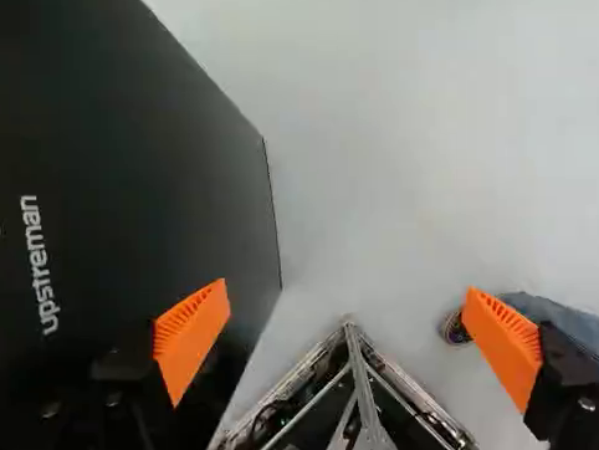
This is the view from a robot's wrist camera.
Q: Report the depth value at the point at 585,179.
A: In this image, the depth of the point at 585,179 is roughly 80.8 centimeters.
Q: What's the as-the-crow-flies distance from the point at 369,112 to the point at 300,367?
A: distance from the point at 369,112 to the point at 300,367 is roughly 76.6 centimeters
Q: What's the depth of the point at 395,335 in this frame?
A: From the look of it, the point at 395,335 is 88.7 centimeters from the camera.
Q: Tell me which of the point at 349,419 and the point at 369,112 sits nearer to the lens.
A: Of the point at 349,419 and the point at 369,112, nearest the camera position is the point at 349,419.
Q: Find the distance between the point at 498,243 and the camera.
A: From the lens, the point at 498,243 is about 84.4 centimeters away.
